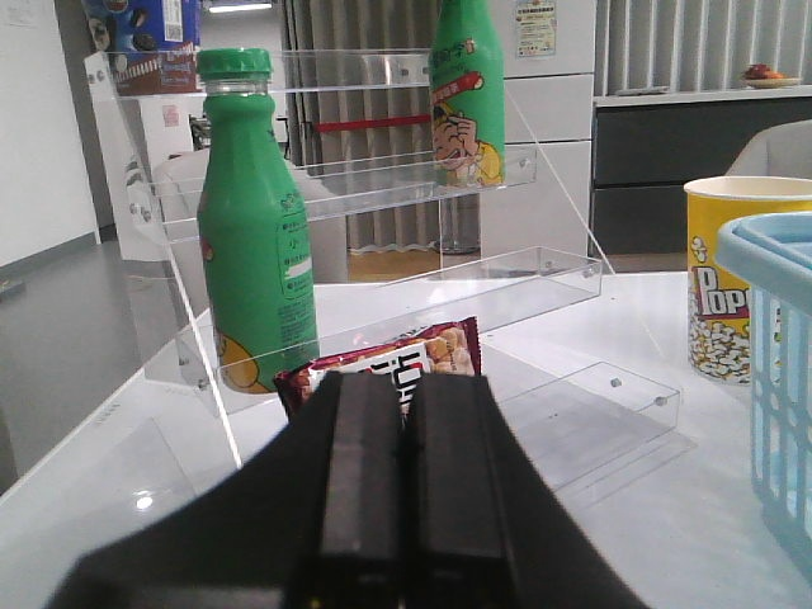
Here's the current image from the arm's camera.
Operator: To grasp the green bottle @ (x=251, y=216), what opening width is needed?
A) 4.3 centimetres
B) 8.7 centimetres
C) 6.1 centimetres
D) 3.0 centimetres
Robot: C
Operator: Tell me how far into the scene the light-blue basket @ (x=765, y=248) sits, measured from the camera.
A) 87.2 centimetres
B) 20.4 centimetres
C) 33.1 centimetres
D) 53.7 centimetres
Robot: C
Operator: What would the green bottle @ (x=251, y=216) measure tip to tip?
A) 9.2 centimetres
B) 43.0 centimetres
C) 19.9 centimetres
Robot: C
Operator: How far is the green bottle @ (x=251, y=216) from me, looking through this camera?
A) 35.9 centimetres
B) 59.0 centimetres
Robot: A
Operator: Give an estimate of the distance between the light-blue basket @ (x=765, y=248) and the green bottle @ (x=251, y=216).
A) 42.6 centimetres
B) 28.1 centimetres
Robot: B
